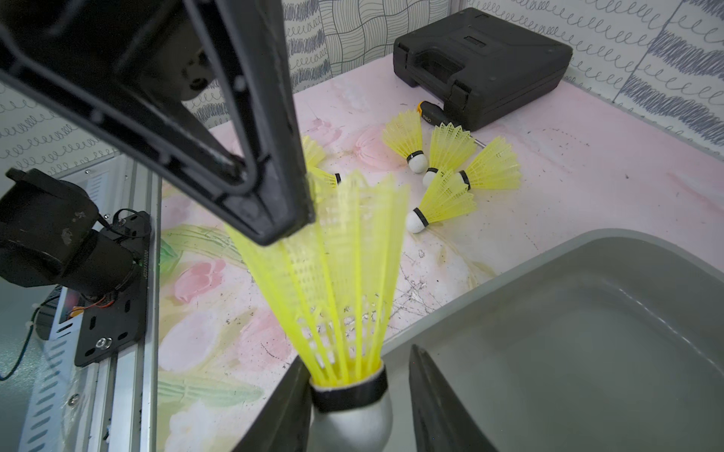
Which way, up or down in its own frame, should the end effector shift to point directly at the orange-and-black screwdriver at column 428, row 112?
Up

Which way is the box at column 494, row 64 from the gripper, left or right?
Right

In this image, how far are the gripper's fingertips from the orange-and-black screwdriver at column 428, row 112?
39.9 cm

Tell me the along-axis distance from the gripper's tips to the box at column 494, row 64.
37.6 cm

